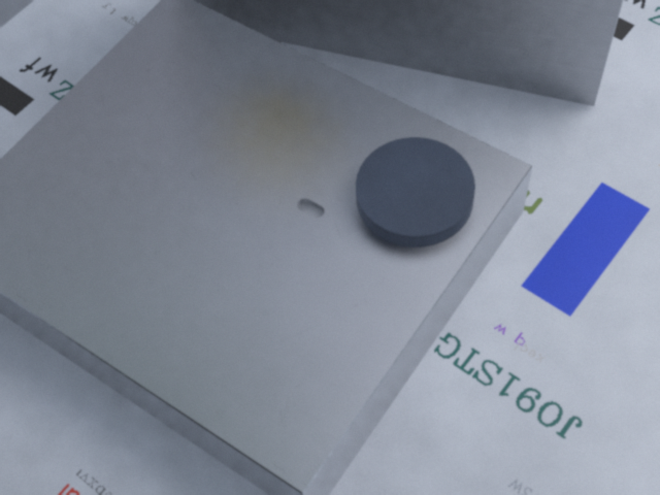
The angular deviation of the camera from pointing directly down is 31°.
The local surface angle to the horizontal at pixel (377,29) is 90°.
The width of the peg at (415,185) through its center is 4.9 cm.
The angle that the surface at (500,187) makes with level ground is 0°.
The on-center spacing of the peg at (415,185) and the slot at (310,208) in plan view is 4.3 cm.
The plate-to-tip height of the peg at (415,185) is 0.9 cm.
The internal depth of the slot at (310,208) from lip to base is 0.3 cm.
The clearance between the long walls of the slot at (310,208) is 0.6 cm.
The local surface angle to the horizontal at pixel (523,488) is 0°.
